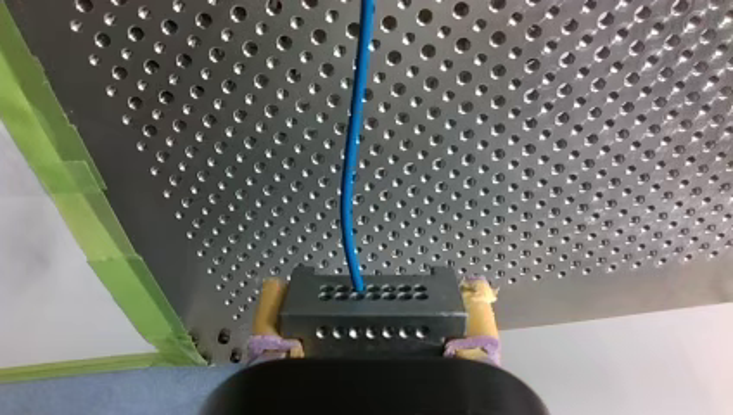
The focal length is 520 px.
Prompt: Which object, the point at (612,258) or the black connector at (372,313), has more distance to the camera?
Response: the point at (612,258)

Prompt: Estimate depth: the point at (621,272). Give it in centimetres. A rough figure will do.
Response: around 43cm

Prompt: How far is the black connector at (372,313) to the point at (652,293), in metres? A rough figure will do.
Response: around 0.42m

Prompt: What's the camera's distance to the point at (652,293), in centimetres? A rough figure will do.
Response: around 45cm

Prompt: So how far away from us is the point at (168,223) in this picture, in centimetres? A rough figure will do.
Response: around 38cm

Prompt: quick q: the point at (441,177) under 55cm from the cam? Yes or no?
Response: yes

